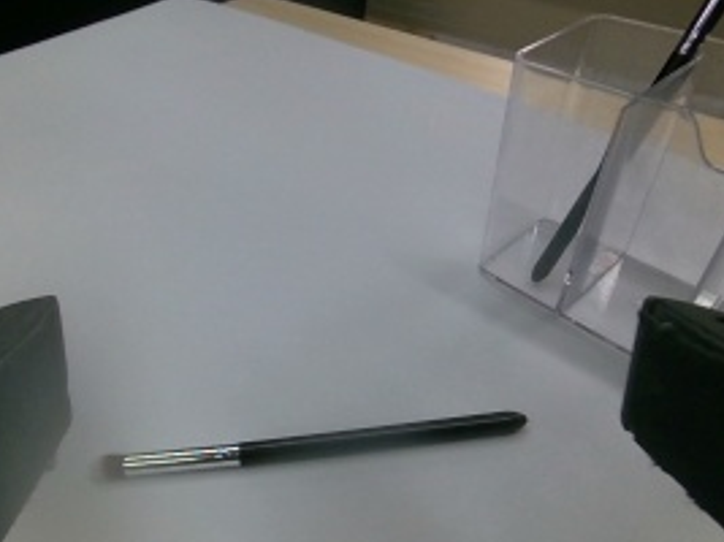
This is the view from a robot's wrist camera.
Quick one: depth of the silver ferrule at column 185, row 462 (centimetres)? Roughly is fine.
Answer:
20
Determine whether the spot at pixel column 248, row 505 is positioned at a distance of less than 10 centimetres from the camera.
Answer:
No.
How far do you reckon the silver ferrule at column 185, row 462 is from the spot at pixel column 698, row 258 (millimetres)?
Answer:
185
